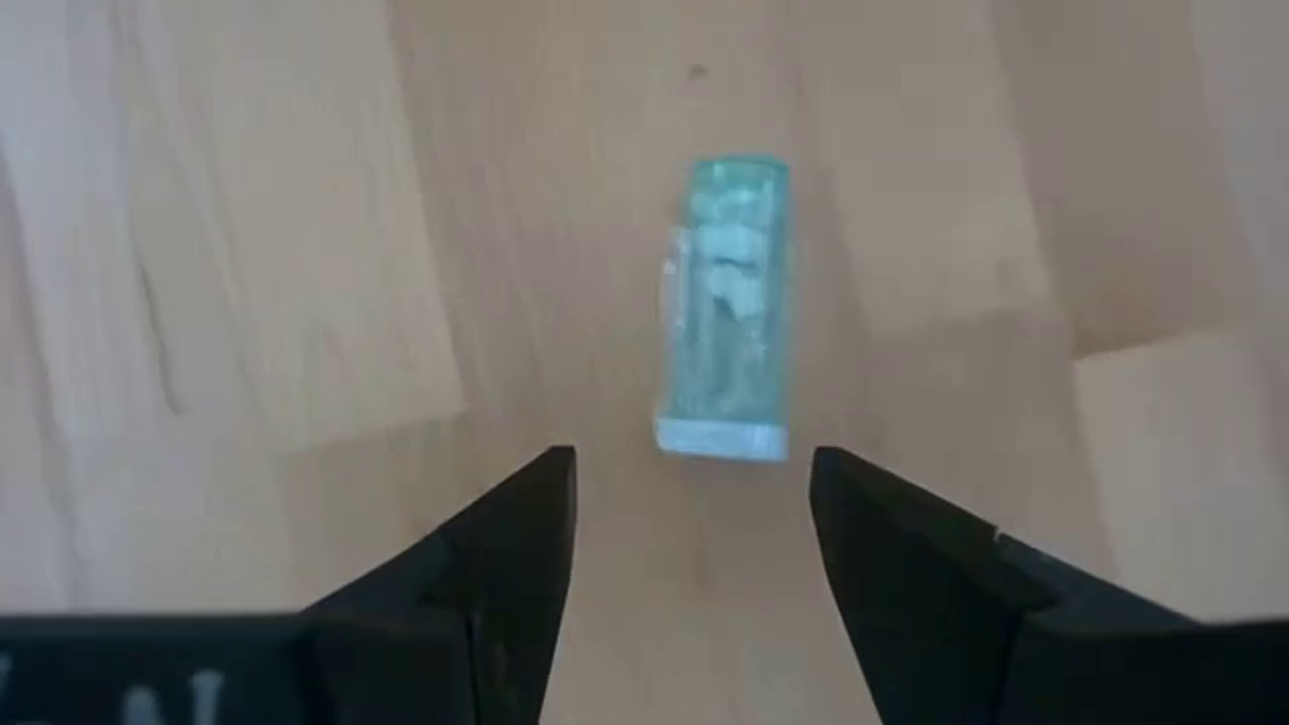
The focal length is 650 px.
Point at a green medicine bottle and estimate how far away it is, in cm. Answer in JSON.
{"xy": [730, 303], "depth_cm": 14.3}
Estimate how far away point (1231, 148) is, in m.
0.153
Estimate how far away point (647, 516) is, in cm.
15.3
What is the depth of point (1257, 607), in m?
0.152
